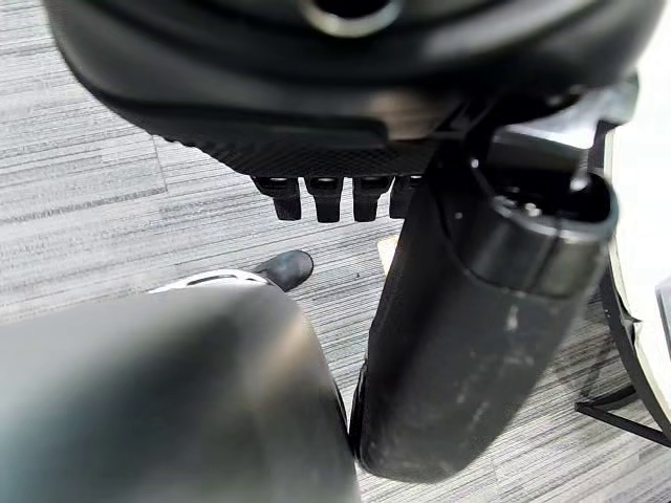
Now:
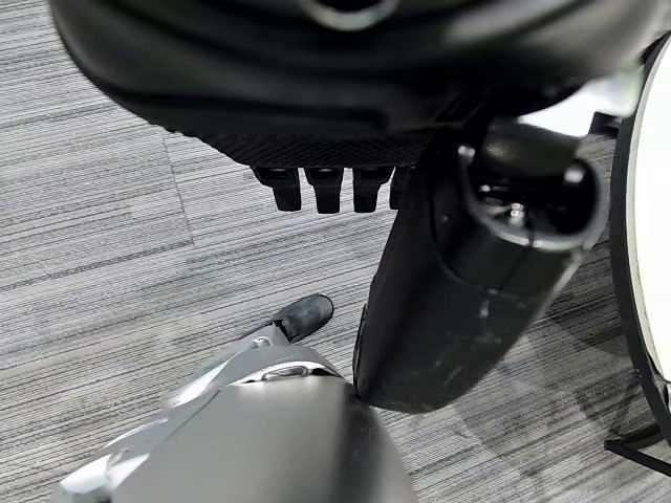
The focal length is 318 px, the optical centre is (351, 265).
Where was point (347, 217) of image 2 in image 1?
hidden
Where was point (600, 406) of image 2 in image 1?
[572, 369]
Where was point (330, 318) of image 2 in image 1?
[310, 274]
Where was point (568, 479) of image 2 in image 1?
[538, 438]
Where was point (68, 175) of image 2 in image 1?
[35, 114]
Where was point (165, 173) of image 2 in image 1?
hidden
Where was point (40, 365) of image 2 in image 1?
[5, 311]
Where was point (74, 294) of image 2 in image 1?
[42, 240]
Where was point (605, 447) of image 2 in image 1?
[575, 409]
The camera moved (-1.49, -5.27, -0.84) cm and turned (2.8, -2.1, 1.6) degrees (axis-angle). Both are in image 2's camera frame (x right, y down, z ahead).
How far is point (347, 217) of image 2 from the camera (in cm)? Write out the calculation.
In image 1: hidden, so can't triangulate
Estimated depth: about 63.9 cm
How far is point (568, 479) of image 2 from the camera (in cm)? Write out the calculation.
In image 1: (538, 438)
Lens distortion: small
Corrected for the turn = (538, 438) rotated by (-2.8, 2.1, -1.6) degrees = (565, 457)
Parallax in y = 457 - 479 = -22 px
Pixels from centre = 457 - 265 = 192 px
Depth = (focal length * move down - pixels from centre * move ahead) / parallax = (318 * (-5.27) - 192 * (-0.84)) / (-22) = (-1675.86 - (-161.28)) / (-22) = -1514.58 / (-22) = 68.8 cm
